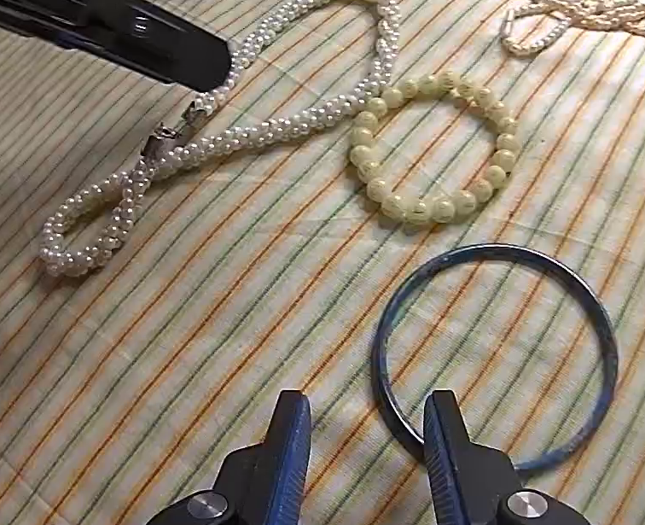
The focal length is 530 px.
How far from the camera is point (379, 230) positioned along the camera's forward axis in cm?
16.2

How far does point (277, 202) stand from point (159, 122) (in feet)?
0.21

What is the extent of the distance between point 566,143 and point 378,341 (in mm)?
96

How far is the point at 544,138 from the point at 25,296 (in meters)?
0.19

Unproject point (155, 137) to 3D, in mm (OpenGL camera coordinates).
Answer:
(-62, 46, -183)

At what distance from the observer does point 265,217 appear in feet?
0.56

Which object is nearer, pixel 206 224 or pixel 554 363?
pixel 554 363

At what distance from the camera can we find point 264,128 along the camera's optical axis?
0.597ft

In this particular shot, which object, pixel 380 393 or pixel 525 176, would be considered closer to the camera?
pixel 380 393

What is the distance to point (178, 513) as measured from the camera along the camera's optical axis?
7.6cm

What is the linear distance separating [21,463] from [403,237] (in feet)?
0.48

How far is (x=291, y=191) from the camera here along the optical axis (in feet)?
0.56

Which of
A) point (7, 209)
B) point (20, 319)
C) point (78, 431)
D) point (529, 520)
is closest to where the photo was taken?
point (529, 520)

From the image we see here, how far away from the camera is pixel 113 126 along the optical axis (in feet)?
0.65

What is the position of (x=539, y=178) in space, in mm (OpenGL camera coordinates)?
(72, 28, -163)

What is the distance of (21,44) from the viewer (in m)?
0.24

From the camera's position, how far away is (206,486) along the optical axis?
0.445ft
